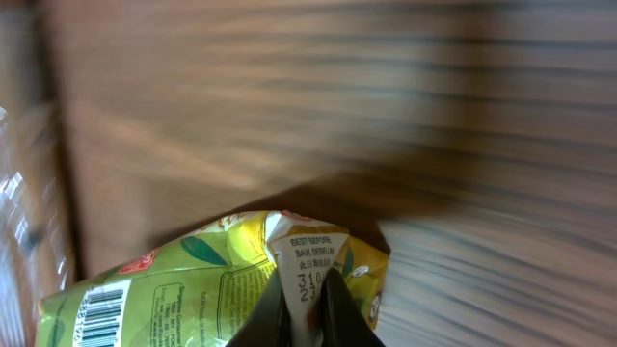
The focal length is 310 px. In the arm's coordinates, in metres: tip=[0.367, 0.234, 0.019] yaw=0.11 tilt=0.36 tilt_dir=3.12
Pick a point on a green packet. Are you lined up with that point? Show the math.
Green packet: at (174, 299)
Where the gripper would land: (328, 242)
Gap right in the picture ≈ -0.046 m
Gap up in the picture ≈ -0.015 m
Picture right, in the arm's axes = (cos(yaw), sin(yaw)) = (cos(0.11), sin(0.11)) = (0.994, 0.110)
Picture up, in the arm's axes = (-sin(yaw), cos(yaw)) = (-0.110, 0.994)
Move = gap right × picture right + gap up × picture up = -0.046 × (0.994, 0.110) + (-0.015) × (-0.110, 0.994) = (-0.044, -0.020) m
Goal = tip + move = (0.367, 0.234) + (-0.044, -0.020) = (0.323, 0.214) m
Length of the move = √((-0.044)² + (-0.020)²) = 0.048 m
Lined up (within 0.02 m)? 0.048 ≥ 0.02, so no
